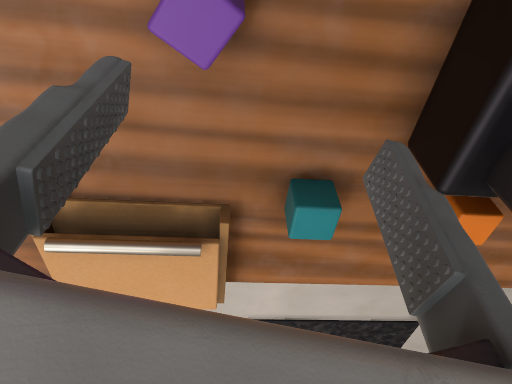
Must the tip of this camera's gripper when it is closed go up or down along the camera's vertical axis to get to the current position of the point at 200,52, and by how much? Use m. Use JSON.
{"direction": "up", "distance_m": 0.072}

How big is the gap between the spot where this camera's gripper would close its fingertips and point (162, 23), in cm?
13.9

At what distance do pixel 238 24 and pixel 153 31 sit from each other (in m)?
0.058

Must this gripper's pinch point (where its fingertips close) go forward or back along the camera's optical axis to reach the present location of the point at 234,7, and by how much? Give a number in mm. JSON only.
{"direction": "forward", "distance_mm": 85}

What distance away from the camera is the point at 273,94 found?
32.3 cm

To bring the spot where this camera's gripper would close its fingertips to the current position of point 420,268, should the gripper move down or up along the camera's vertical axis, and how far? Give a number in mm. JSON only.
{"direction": "down", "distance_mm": 50}

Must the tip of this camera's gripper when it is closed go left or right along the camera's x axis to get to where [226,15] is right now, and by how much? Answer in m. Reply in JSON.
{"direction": "left", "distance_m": 0.021}

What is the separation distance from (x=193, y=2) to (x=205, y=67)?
0.043 metres

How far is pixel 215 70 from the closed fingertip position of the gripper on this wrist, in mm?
184

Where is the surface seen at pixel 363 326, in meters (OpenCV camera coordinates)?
(0.687, 0.859, 2.217)

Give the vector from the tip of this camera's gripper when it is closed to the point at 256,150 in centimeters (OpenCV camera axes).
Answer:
(-0.1, -1.6, 22.0)

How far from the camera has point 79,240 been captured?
36.4 cm

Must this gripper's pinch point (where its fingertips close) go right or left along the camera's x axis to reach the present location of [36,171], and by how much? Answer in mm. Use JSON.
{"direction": "left", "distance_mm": 50}

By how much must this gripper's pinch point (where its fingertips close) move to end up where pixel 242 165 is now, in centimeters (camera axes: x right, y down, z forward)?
(-1.6, -0.1, 23.2)

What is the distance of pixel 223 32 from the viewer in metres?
0.238

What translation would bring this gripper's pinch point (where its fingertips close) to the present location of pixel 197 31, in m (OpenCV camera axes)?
(-0.041, -0.082, 0.093)

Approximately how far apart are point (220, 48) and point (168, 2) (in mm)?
43

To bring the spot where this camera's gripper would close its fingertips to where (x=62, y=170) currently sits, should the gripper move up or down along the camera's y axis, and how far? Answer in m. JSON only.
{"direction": "down", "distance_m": 0.022}

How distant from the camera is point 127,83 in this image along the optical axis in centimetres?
13.0

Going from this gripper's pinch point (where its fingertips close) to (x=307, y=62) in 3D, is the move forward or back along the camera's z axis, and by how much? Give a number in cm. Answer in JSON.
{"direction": "forward", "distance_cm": 16.1}
